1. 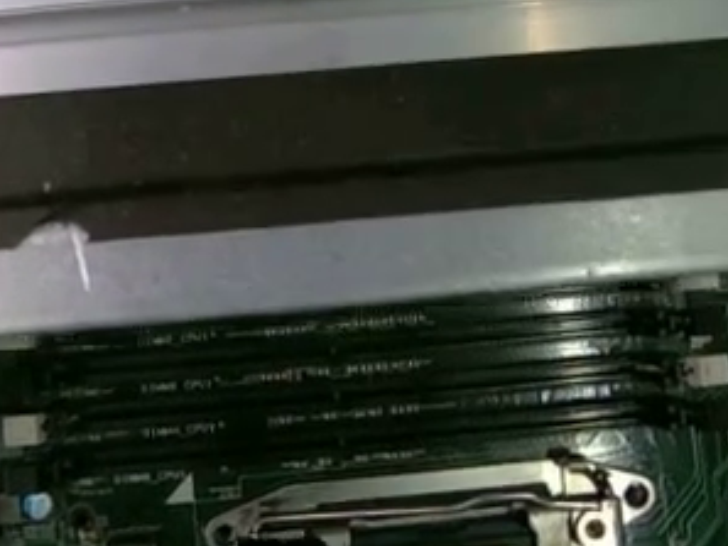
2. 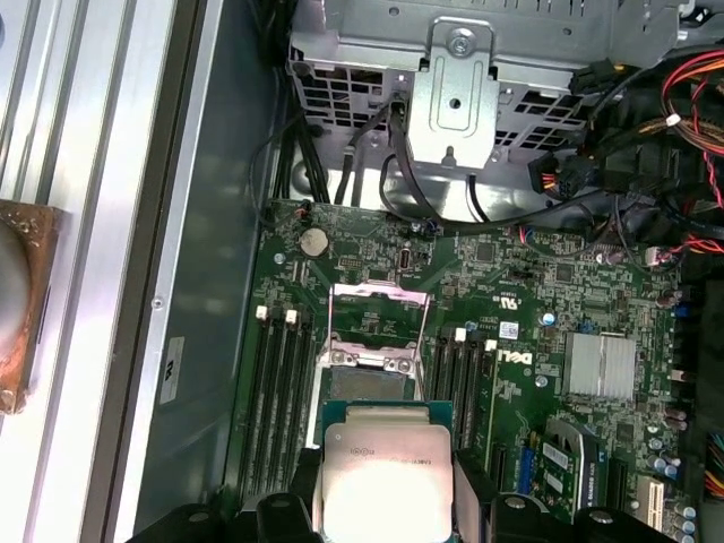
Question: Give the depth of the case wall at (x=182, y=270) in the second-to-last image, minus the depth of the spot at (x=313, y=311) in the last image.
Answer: -24.5 cm

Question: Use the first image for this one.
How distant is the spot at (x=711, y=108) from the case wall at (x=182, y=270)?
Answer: 4.3 cm

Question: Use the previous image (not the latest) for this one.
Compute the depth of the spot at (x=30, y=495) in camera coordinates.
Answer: 20.6 cm

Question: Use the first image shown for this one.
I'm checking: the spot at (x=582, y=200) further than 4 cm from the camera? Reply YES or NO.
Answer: YES

